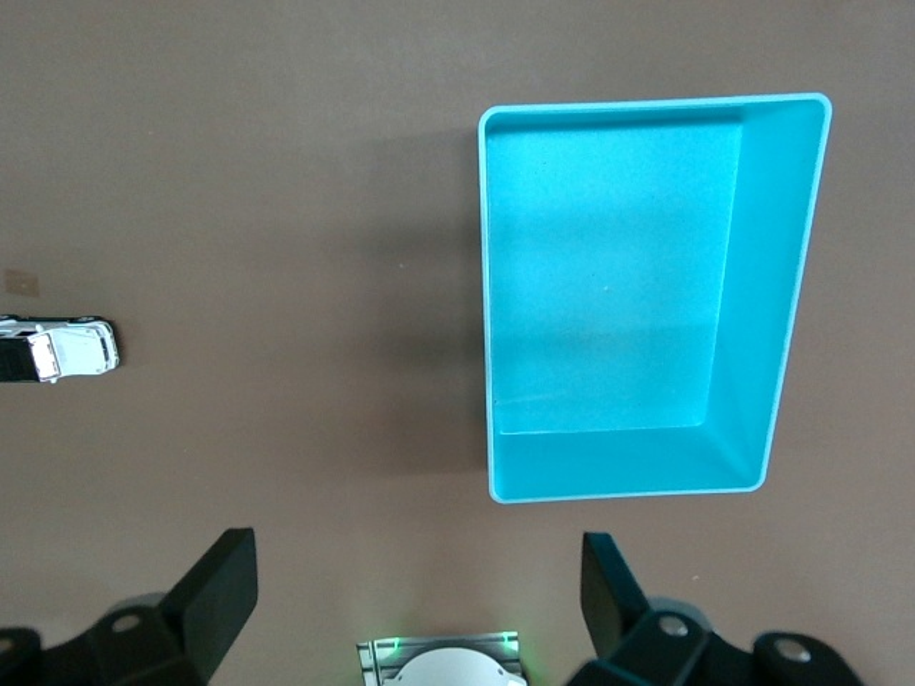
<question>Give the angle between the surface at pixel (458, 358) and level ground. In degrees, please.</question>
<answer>0</answer>
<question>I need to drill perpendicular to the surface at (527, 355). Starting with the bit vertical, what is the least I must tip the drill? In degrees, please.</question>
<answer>0</answer>
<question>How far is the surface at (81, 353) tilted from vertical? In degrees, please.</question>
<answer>82</answer>
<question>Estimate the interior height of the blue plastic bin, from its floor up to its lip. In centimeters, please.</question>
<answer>10</answer>
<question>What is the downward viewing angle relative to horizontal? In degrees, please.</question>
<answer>69</answer>
